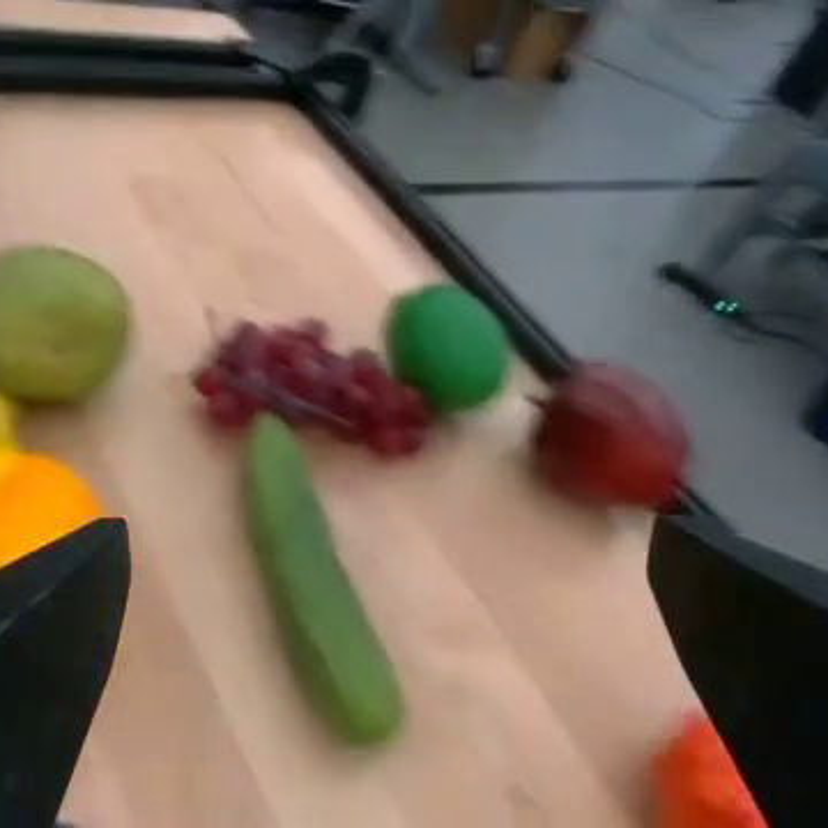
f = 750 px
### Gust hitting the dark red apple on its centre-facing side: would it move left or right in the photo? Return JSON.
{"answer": "right"}

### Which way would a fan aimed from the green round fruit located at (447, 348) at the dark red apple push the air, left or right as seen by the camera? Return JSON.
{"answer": "right"}

